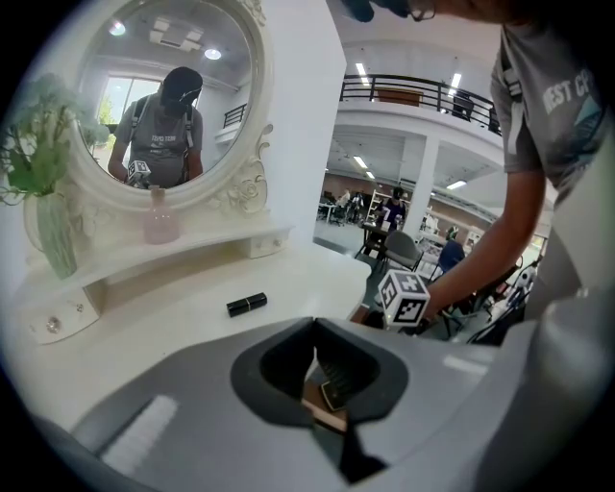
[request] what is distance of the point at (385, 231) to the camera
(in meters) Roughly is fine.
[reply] 2.06 metres
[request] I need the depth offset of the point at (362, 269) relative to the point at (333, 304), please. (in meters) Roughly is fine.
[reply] 0.19 metres
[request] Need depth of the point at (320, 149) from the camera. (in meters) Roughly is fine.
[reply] 0.79 metres
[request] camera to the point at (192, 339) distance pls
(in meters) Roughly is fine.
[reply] 0.16 metres
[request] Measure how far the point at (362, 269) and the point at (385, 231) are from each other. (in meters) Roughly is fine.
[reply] 1.86 metres
